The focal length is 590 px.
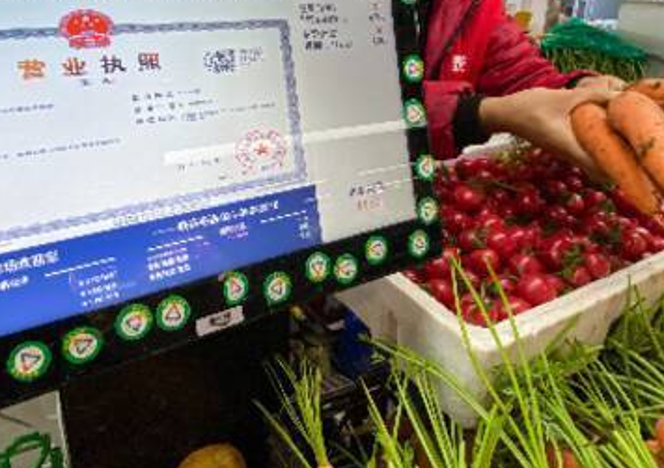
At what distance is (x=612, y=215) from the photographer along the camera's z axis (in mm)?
1302

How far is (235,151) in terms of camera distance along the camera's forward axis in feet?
2.09

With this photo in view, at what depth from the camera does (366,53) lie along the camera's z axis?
710 millimetres

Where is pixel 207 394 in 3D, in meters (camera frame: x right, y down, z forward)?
(-0.18, 0.23, 0.86)

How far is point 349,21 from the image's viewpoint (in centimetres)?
69

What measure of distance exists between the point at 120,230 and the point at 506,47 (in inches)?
59.4

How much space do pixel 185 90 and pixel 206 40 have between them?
0.06 metres

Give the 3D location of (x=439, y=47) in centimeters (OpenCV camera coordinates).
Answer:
(31, -54, 169)

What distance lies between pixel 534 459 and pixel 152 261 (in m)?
0.57

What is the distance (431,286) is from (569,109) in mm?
413

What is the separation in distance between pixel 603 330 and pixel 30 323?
2.95ft

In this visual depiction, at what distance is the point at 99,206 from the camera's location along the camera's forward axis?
0.57m

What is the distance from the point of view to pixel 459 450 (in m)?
0.82

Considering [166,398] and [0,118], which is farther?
[166,398]

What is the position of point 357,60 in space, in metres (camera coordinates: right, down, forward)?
(0.03, -0.21, 0.70)

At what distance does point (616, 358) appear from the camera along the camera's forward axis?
1.08 m

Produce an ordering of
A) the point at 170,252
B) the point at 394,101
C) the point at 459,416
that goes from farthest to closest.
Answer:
the point at 459,416, the point at 394,101, the point at 170,252

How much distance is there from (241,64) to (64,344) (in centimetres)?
33

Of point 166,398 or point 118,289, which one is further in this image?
point 166,398

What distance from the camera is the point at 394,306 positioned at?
0.97m

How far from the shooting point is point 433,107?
123cm

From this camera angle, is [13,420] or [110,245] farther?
[13,420]

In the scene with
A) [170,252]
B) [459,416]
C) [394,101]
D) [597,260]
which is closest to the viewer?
[170,252]
